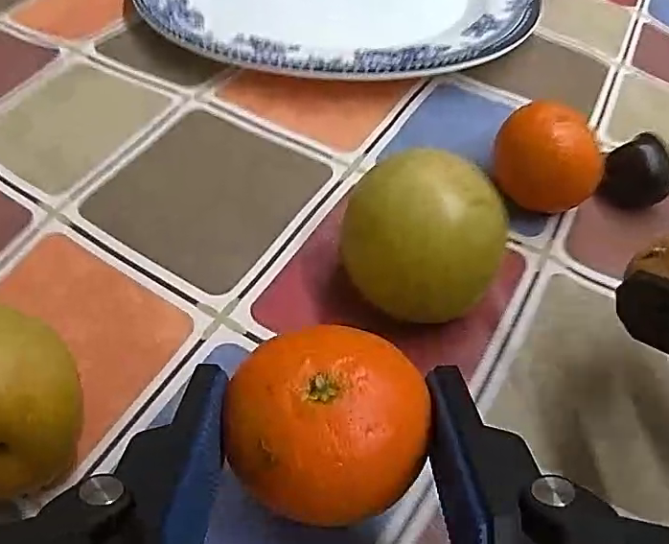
From the surface at (254, 380) to the surface at (553, 38) it is 25.7 centimeters.
In this image, the depth of the surface at (254, 380) is roughly 10.4 centimeters.
The surface at (171, 70) appears at a camera distance of 23.9 centimeters.
Between the surface at (365, 381) and the surface at (498, 82), the distance is 19.0 centimeters.
Measured from the camera, the surface at (498, 82) is 24.7 centimeters away.
Between the surface at (553, 38) and the surface at (228, 219), the greater distance from the camera belongs to the surface at (553, 38).
The surface at (278, 83) has a depth from the camera of 23.6 centimeters.
The direct distance between the surface at (171, 70) and the surface at (278, 83) works out to 4.9 centimeters.
